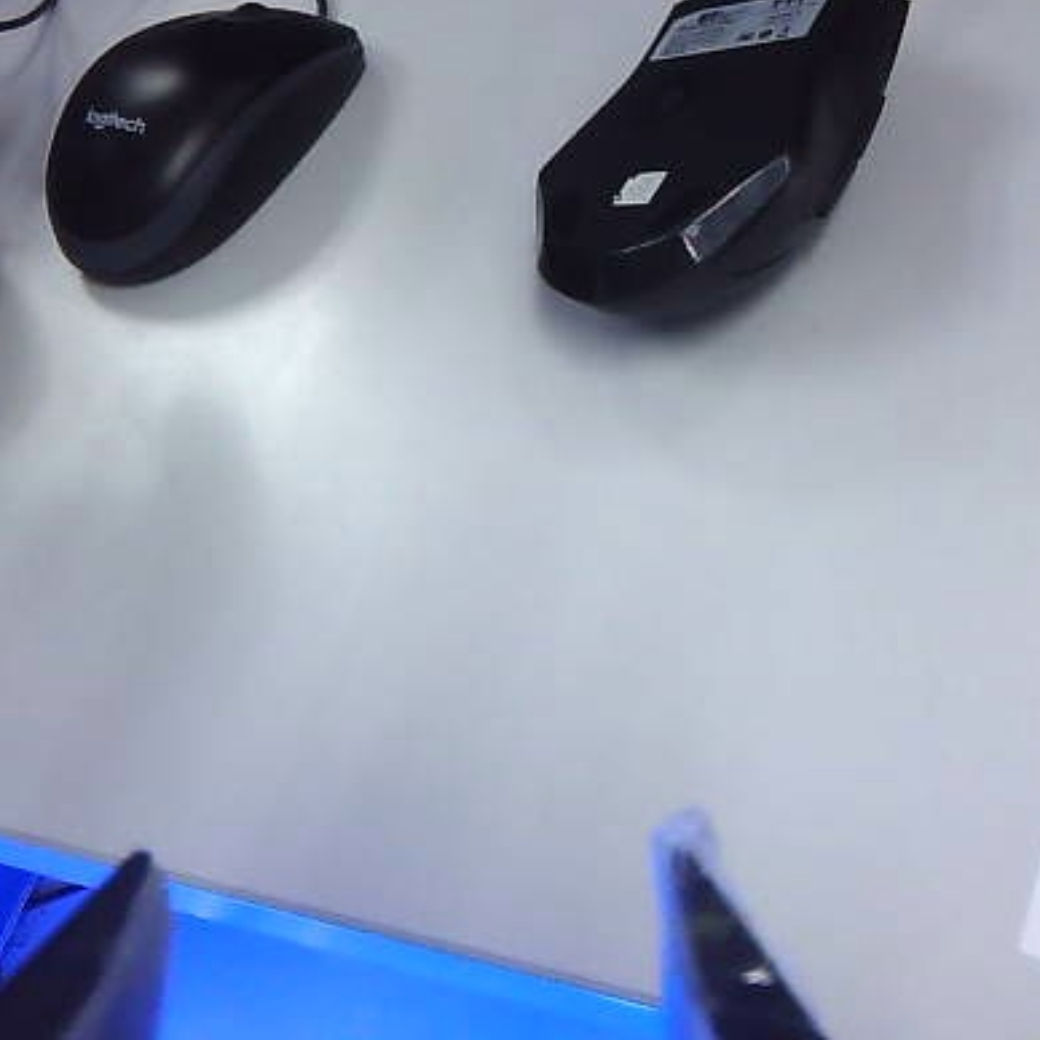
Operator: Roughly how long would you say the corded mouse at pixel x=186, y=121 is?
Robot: around 3.7 in
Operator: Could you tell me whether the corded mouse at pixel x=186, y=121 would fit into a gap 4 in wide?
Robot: yes
